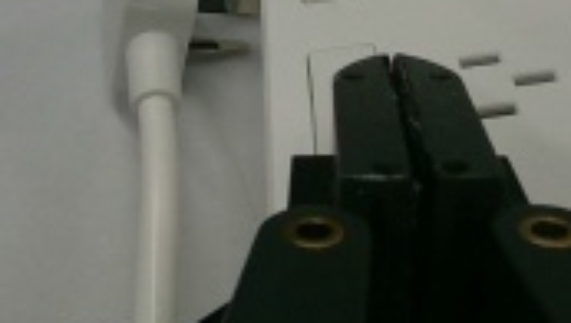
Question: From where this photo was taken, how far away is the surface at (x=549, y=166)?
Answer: 120 millimeters

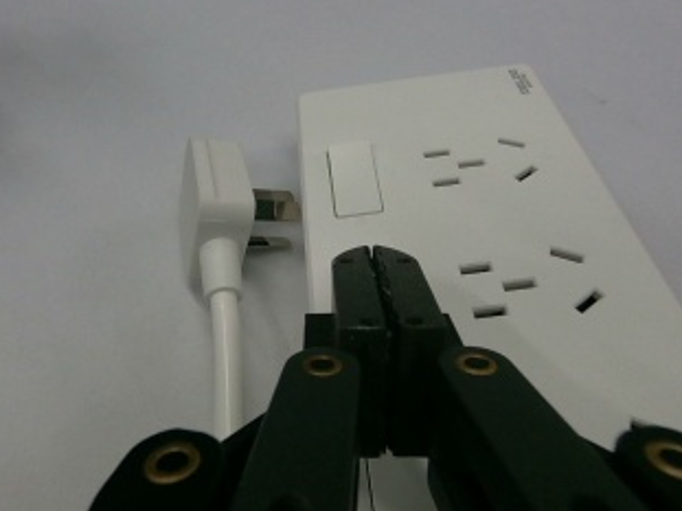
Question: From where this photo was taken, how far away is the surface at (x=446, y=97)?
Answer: 164 millimeters

